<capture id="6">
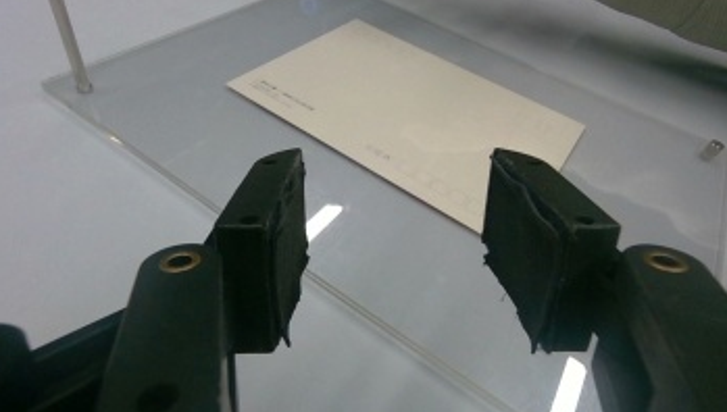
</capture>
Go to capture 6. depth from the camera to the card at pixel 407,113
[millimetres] 274 mm
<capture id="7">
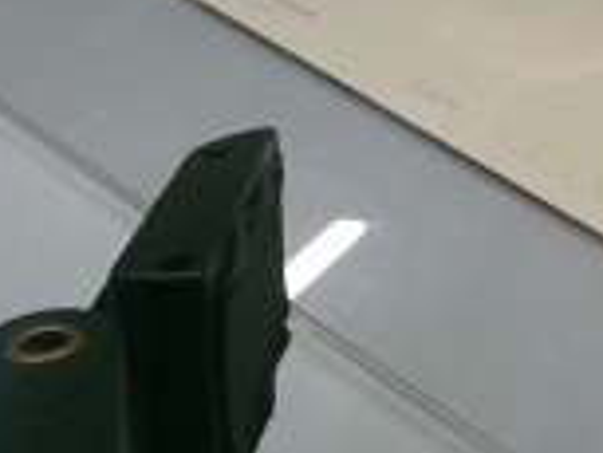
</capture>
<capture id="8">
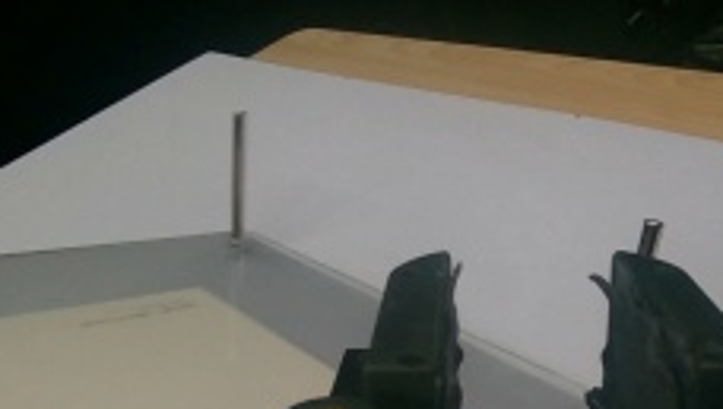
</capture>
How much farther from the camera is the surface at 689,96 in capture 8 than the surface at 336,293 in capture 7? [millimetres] 201 mm
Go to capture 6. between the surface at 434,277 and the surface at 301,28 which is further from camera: the surface at 301,28
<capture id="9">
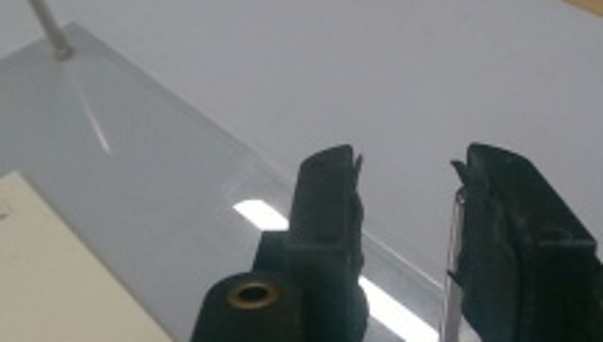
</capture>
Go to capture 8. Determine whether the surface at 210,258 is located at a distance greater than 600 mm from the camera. no
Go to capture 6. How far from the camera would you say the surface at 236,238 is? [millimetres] 78 mm
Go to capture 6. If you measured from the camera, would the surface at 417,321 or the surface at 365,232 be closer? the surface at 417,321
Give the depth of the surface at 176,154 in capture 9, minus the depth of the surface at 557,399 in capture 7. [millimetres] 60 mm
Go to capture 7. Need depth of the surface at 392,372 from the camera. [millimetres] 179 mm
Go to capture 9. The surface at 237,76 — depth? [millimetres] 263 mm
